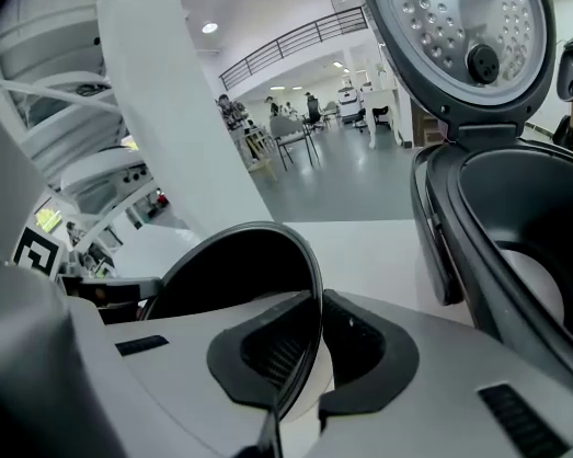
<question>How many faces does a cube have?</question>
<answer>A cube has six faces.</answer>
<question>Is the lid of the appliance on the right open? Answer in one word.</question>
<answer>Yes</answer>
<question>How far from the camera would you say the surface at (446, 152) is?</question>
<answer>Somewhere near 104 millimeters.</answer>
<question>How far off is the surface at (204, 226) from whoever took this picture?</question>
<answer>I'd say 579 millimeters.</answer>
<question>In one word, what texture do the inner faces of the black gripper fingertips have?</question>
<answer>Ridged</answer>
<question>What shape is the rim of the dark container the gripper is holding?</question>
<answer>The rim is round.</answer>
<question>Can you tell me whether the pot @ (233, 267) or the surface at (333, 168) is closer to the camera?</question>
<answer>Looks like the pot @ (233, 267).</answer>
